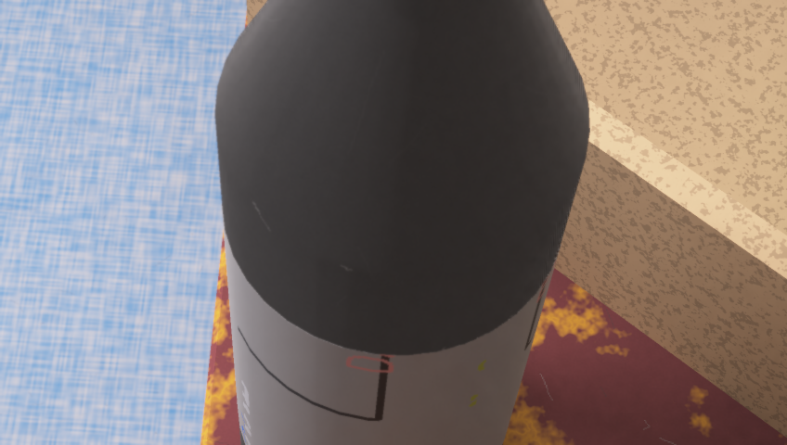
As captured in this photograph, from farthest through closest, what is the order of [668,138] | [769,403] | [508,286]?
[668,138]
[769,403]
[508,286]

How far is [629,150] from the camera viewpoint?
45.6cm

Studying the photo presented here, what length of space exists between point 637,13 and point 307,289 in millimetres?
285

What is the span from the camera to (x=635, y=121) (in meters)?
0.548

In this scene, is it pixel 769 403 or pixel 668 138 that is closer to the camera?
pixel 769 403

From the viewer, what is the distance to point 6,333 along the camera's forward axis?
140.8 cm

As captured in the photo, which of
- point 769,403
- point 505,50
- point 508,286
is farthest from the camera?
point 769,403

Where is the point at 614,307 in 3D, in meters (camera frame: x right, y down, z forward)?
(0.071, 0.027, 0.512)

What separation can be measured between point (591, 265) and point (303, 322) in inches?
7.37

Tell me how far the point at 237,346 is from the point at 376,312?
0.079 meters

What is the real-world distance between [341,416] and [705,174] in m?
0.215

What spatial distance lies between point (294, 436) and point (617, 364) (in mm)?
148

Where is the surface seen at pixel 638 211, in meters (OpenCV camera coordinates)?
(0.071, -0.003, 0.465)

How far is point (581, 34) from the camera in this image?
565 mm

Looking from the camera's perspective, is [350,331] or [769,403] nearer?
[350,331]

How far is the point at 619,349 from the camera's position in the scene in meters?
0.507

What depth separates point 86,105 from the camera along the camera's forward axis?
153.2 centimetres

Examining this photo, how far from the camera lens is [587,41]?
56.4cm

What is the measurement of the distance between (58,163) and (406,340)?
121.1 centimetres

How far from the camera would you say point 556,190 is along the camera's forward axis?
1.023 ft

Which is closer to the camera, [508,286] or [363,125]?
[363,125]

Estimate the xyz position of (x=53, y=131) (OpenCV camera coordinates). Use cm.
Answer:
(-32.1, -8.6, 151.5)

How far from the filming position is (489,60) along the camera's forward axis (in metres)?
0.283
